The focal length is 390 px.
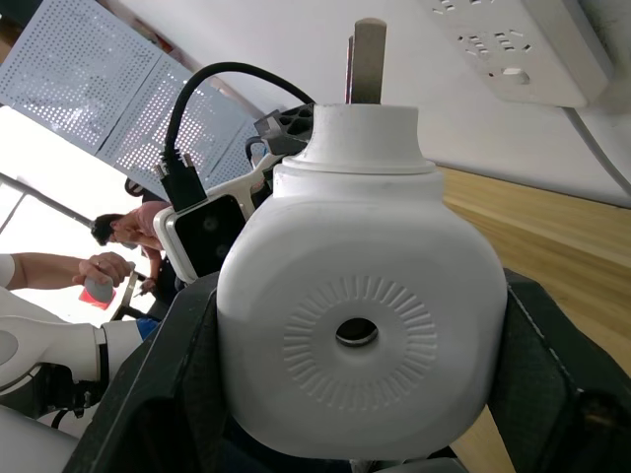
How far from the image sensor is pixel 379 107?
7.3cm

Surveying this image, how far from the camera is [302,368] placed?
0.077 m

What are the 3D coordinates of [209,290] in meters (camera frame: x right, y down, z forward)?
(-0.023, 0.012, 0.082)

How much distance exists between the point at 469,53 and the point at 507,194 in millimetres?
280

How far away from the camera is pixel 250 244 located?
0.071m

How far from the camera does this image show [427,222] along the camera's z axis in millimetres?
71

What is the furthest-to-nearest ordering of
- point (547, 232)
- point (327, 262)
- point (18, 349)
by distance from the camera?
1. point (547, 232)
2. point (18, 349)
3. point (327, 262)

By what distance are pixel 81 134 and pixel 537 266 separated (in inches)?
48.29

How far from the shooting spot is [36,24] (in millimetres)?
1038

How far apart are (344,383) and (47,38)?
53.18 inches

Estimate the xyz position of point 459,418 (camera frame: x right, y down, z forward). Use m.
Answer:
(0.030, 0.038, 0.079)

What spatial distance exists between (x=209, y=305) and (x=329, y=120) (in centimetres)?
4.4

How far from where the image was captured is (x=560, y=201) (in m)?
0.416

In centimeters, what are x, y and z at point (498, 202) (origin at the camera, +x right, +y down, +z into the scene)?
(22.9, -4.1, 48.5)

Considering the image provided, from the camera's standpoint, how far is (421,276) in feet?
0.236

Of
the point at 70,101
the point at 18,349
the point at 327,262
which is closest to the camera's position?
the point at 327,262

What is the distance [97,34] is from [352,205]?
131.1 cm

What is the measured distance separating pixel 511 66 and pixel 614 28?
1.98 inches

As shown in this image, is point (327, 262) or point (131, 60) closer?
point (327, 262)

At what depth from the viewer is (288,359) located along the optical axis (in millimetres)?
76

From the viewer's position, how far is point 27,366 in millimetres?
306

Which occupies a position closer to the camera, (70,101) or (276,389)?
(276,389)

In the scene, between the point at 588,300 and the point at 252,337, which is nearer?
the point at 252,337
